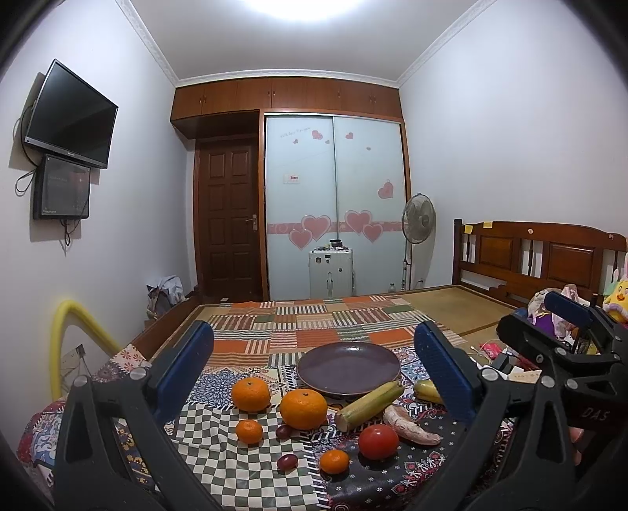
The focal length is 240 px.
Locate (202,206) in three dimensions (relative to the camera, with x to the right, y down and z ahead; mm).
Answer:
(-1377, -581, 2704)

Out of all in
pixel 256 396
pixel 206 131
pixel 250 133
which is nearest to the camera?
pixel 256 396

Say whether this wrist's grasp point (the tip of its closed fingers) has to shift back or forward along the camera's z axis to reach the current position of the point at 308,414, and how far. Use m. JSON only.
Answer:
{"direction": "forward", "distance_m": 0.135}

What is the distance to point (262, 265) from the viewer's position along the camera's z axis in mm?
2240

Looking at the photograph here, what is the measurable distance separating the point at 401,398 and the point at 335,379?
124mm

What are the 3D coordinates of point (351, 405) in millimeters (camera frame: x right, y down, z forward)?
(50, 208, 283)

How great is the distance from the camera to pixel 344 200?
2324 mm

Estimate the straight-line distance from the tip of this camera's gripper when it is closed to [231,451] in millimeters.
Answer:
255

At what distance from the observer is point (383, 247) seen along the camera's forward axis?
94.77 inches

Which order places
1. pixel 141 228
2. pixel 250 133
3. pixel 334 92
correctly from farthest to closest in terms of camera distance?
pixel 250 133
pixel 334 92
pixel 141 228

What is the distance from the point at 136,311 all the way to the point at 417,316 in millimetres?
1926

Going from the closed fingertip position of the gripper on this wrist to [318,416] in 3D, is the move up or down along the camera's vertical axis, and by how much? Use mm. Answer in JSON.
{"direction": "down", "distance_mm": 180}

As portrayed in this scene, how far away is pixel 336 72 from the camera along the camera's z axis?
2108 mm

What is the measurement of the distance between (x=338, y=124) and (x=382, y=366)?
2.40 metres

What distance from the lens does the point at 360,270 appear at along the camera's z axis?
2.40 metres

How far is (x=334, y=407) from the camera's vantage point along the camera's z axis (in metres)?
0.33

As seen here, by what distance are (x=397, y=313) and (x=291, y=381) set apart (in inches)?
37.89

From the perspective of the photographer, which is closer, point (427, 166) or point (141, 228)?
point (141, 228)

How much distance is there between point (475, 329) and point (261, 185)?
6.678 ft

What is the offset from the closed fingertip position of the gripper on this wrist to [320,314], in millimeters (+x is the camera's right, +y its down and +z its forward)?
(32, 287, 1145)

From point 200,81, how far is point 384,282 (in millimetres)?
2982

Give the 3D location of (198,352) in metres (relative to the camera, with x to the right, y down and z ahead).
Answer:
(-0.053, 0.044, 0.094)

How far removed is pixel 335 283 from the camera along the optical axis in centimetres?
199.5

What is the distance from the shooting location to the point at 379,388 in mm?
310

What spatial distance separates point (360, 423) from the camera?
0.869 feet

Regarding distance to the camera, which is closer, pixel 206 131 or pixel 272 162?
pixel 272 162

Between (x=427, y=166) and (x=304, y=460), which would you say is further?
(x=427, y=166)
